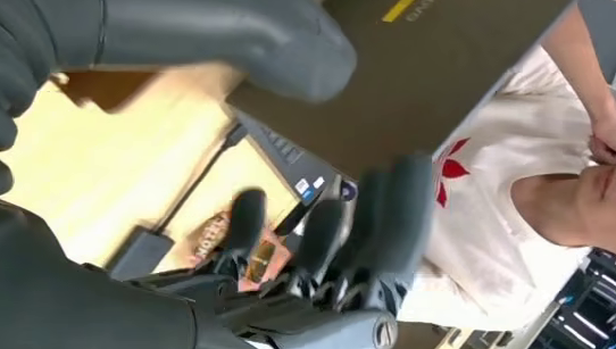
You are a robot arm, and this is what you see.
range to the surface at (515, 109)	84cm
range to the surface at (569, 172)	77cm
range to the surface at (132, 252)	52cm
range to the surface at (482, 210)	79cm
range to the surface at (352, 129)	38cm
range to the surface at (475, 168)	82cm
